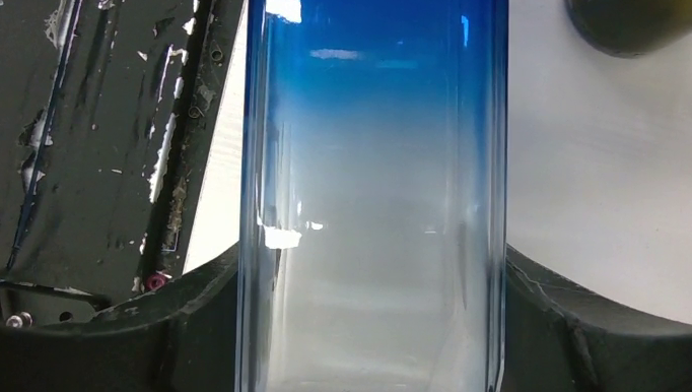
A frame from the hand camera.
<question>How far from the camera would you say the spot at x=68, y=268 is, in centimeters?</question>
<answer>It's 23.1 centimeters away.</answer>
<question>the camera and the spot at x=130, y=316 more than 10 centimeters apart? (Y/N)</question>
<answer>N.</answer>
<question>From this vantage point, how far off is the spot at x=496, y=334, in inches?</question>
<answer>The spot at x=496, y=334 sits about 4.1 inches away.</answer>
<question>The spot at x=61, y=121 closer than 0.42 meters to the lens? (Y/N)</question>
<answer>Y.</answer>
